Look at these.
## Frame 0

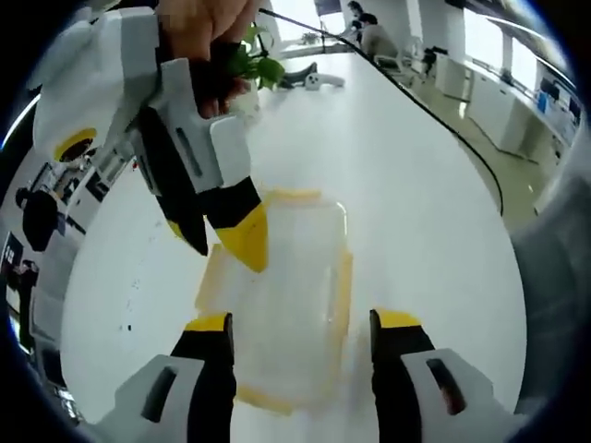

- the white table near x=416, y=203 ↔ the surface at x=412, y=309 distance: 6 inches
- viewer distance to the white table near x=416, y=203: 9 inches
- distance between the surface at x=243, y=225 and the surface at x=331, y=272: 5 inches
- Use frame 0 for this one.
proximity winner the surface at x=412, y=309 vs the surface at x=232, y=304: the surface at x=412, y=309
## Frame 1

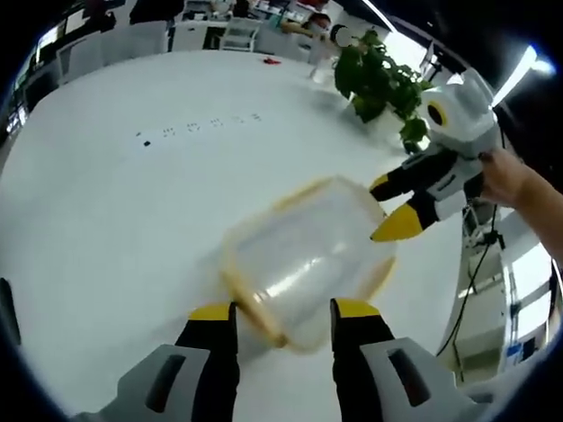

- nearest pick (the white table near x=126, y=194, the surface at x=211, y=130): the white table near x=126, y=194
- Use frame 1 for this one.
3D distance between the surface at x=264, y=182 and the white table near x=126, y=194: 7 inches
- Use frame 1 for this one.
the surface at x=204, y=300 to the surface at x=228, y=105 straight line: 14 inches
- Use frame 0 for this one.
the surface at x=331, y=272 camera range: 8 inches
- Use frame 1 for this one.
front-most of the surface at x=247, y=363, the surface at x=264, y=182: the surface at x=247, y=363
